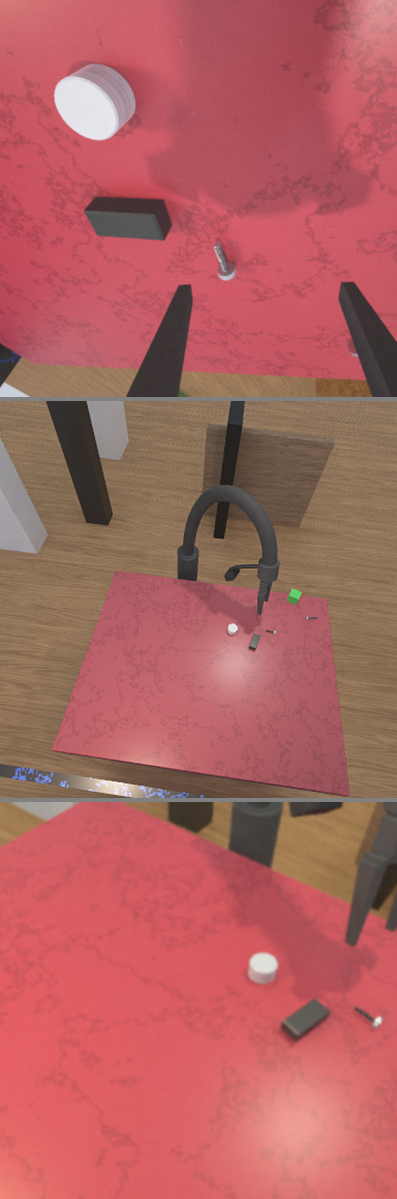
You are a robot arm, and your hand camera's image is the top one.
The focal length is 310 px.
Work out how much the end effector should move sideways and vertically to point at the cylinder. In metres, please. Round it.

left: 0.08 / up: 0.08

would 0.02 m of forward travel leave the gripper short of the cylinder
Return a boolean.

true

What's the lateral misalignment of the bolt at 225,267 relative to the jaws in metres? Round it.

left: 0.02

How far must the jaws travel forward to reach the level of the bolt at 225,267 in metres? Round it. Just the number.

0.07

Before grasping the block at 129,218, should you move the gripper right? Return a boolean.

false

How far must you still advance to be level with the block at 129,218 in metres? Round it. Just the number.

0.07

